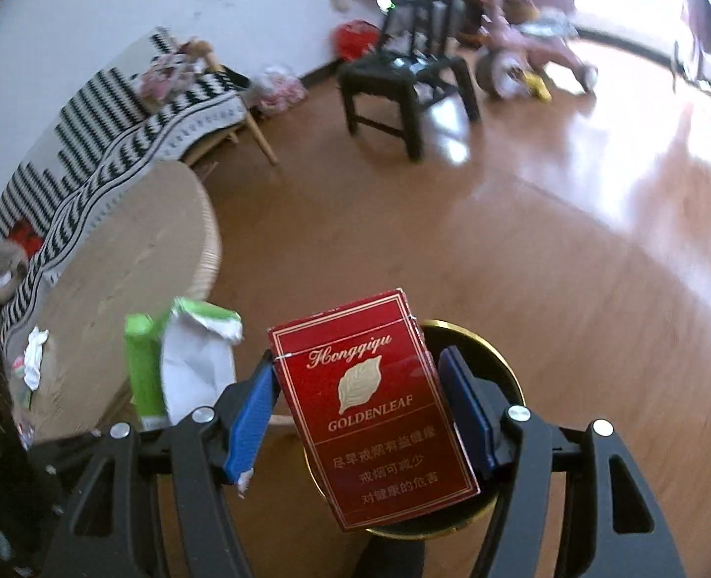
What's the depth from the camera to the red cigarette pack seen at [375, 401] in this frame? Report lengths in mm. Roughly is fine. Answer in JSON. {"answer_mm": 103}
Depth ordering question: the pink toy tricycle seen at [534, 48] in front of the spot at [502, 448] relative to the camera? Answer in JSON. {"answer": false}
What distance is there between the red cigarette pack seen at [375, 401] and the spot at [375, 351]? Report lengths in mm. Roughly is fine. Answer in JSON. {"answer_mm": 18}
